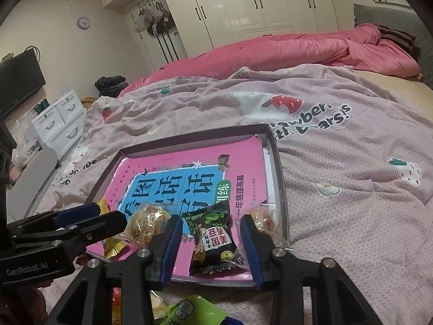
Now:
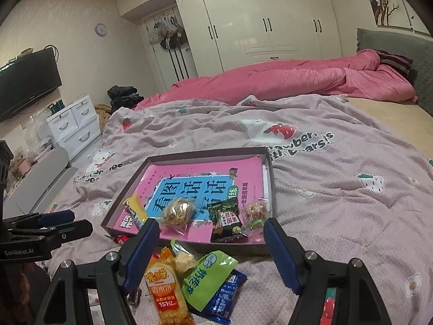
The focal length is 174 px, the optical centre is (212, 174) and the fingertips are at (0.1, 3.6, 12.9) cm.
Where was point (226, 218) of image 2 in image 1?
[211, 238]
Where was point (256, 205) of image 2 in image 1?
[257, 218]
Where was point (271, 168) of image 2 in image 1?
[276, 152]
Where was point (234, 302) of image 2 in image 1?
out of view
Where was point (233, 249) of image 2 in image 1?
[221, 289]
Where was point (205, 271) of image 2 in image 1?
[178, 323]
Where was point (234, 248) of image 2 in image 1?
[222, 288]
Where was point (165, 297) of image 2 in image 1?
out of view
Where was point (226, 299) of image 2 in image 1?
out of view
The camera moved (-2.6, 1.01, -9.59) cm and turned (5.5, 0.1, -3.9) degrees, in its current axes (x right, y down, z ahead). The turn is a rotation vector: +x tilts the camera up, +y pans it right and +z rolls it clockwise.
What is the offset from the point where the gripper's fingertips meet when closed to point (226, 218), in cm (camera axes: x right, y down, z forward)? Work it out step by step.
In image 1: (211, 238)
Lens distortion: small
With the camera's turn undone = (211, 238) rotated by (-5.5, -0.1, 3.9) degrees = (206, 257)
Disparity in y = 257 - 218 = 39 px
Pixels from centre = 257 - 174 = 83 px
Depth = (focal length * move down - pixels from centre * move ahead) / disparity = (174 * 1.01 - 83 * (-9.59)) / 39 = (175.74 - (-795.97)) / 39 = 971.71 / 39 = 24.9 cm
Right of the camera = (x - centre x) * depth / focal length = (226 - 212) * 24.9 / 174 = 2.0 cm
Down from the camera = (y - centre y) * depth / focal length = (218 - 174) * 24.9 / 174 = 6.3 cm
From the fingertips = (right, down, depth) - fingertips = (2.0, 6.3, 24.9) - (0.1, 3.6, 12.9) = (1.9, 2.7, 12.0) cm
Between the fingers? no
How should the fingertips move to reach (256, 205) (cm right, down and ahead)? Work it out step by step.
In image 1: (257, 218)
Lens distortion: small
With the camera's turn undone = (257, 218) rotated by (-5.5, -0.1, 3.9) degrees = (254, 239)
Disparity in y = 239 - 205 = 34 px
Pixels from centre = 239 - 174 = 65 px
Depth = (focal length * move down - pixels from centre * move ahead) / disparity = (174 * 1.01 - 65 * (-9.59)) / 34 = (175.74 - (-623.35)) / 34 = 799.09 / 34 = 23.5 cm
Right of the camera ≈ 6.1 cm
Down from the camera ≈ 4.3 cm
From the fingertips = (right, down, depth) - fingertips = (6.1, 4.3, 23.5) - (0.1, 3.6, 12.9) = (6.0, 0.7, 10.6) cm
Between the fingers? no
